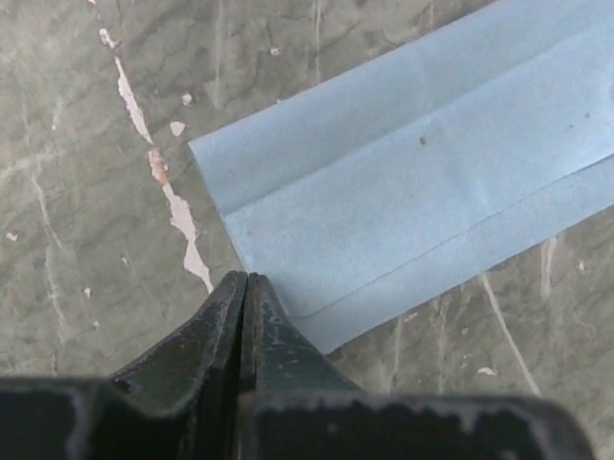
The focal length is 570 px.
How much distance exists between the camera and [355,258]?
0.171 meters

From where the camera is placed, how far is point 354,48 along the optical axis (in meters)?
0.168

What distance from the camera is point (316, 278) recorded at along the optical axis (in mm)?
168

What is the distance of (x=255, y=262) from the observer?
0.539ft

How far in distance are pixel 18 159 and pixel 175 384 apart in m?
0.102

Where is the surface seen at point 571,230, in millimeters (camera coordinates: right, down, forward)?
(84, 0, 187)

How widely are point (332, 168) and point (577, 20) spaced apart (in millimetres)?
92

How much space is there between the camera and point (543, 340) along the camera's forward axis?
18.7 cm

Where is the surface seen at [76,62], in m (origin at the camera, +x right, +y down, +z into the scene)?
(-0.064, -0.046, 0.151)

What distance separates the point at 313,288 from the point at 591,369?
0.322 ft

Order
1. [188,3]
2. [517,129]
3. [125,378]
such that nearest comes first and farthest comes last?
1. [125,378]
2. [188,3]
3. [517,129]

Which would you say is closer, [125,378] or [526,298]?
[125,378]

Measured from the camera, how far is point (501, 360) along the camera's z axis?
18.4 cm

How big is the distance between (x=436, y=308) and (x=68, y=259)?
0.361ft

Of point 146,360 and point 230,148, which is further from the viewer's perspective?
point 230,148

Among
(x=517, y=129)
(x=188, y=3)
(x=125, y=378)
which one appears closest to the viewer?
(x=125, y=378)

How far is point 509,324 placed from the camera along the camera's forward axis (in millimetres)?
184

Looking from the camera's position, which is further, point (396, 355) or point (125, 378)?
point (396, 355)

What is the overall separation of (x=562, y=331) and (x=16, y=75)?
182mm

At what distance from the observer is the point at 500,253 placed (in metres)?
0.181

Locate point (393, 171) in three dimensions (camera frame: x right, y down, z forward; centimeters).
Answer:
(2.6, -1.8, 17.1)

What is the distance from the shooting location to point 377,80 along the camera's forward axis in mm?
167

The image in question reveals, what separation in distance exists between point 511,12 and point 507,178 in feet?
0.167
